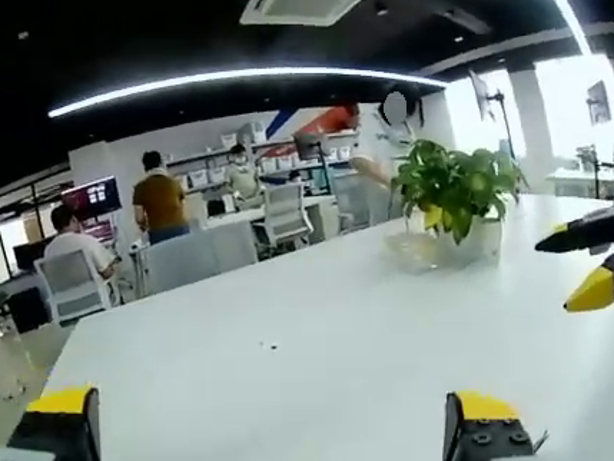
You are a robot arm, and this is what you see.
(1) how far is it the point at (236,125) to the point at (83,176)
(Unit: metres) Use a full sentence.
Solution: From the point at (236,125) to the point at (83,176) it is 3.18 m.
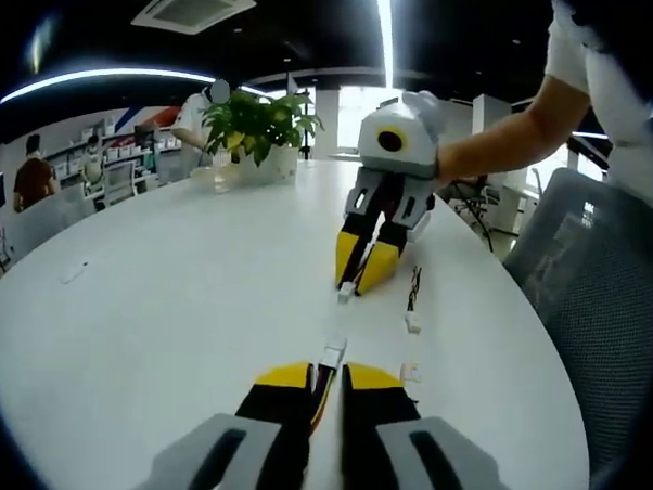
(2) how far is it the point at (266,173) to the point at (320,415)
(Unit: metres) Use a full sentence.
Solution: From the point at (266,173) to the point at (320,415) it is 0.67 m.
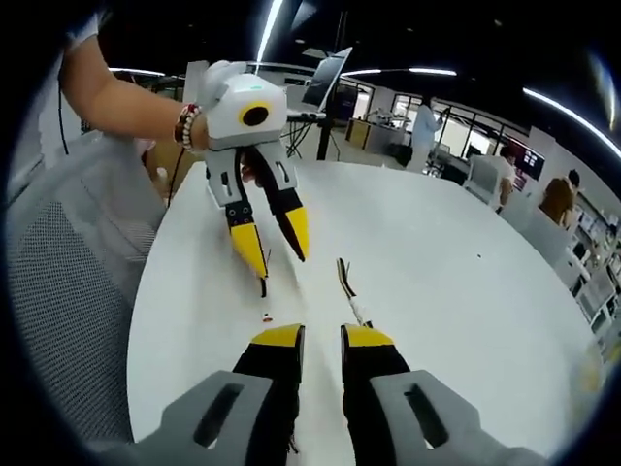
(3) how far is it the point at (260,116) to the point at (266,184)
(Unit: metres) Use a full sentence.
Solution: From the point at (260,116) to the point at (266,184) it is 0.07 m.
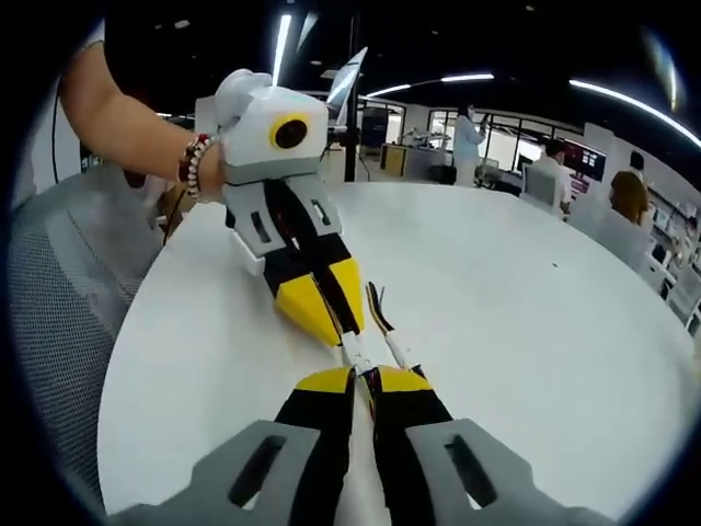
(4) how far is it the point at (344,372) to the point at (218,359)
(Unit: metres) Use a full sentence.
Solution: From the point at (344,372) to the point at (218,359) it is 0.10 m.
